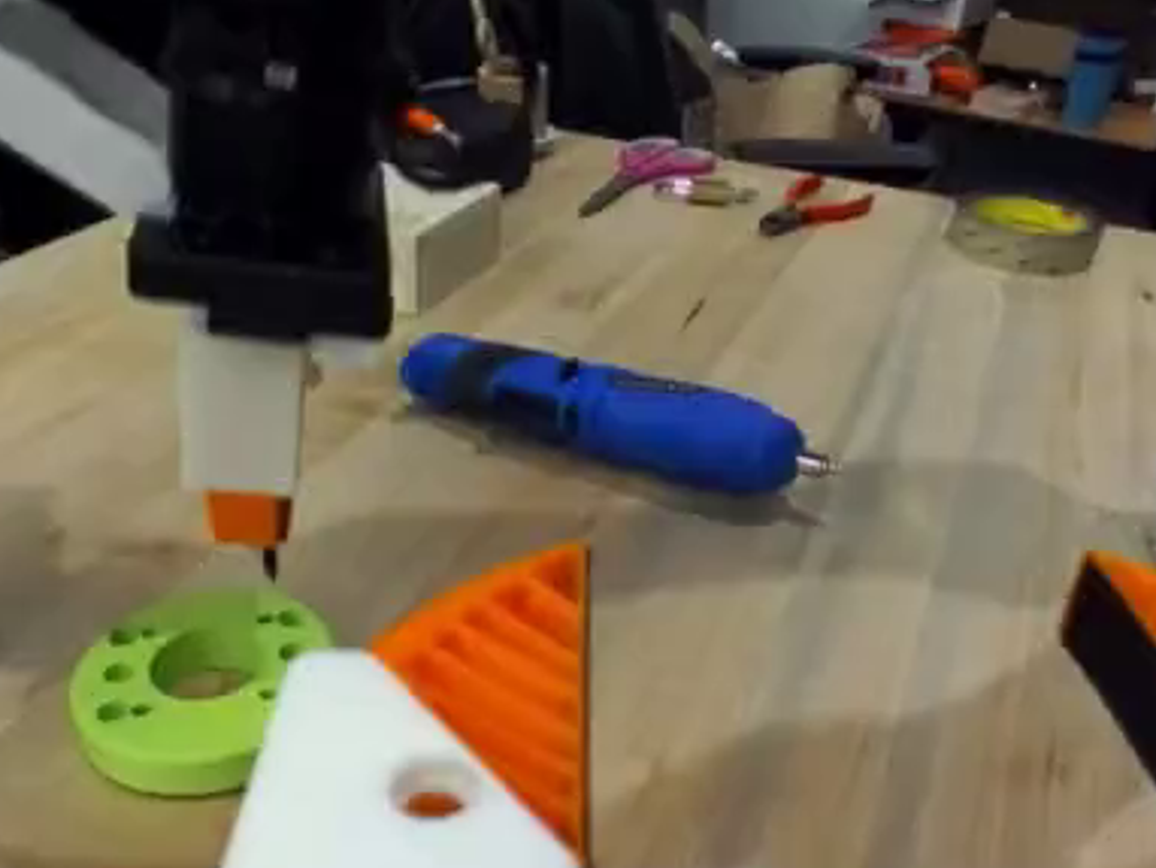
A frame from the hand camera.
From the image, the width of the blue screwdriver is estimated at 0.041m.
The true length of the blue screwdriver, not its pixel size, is 0.222m.
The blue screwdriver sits 0.500m from the camera.
